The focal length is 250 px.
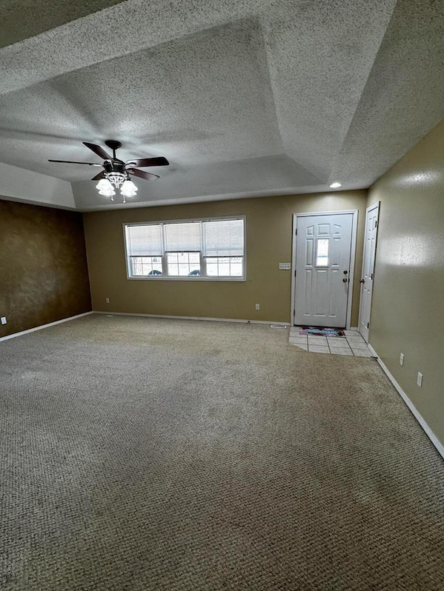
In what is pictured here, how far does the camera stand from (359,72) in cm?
137

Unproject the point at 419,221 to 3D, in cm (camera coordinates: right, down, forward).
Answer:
(172, -64, 218)

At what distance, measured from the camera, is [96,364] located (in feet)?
10.5

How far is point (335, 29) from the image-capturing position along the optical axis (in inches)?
44.9

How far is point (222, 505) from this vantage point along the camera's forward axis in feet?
4.63

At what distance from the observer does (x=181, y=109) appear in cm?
225

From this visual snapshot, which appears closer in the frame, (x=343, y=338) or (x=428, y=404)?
(x=428, y=404)

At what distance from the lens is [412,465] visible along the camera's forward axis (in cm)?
167

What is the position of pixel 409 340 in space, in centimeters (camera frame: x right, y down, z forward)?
(171, 41, 230)

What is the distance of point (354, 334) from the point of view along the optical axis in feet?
13.8

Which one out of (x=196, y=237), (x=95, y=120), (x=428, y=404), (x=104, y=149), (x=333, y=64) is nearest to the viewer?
(x=333, y=64)

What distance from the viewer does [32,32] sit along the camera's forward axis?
3.69ft

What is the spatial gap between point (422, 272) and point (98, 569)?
282 centimetres

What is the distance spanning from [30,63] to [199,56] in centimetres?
98

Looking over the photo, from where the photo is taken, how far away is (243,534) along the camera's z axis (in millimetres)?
1265

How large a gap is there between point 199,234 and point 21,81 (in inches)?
142

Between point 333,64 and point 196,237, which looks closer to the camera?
point 333,64

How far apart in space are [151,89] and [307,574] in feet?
10.2

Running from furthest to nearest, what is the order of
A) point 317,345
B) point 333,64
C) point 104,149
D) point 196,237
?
point 196,237 > point 317,345 > point 104,149 > point 333,64

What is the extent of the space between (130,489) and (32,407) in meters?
1.47

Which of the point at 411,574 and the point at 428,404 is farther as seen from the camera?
the point at 428,404

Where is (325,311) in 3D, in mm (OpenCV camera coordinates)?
(1850, 284, 4476)

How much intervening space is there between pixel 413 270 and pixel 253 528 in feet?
7.59
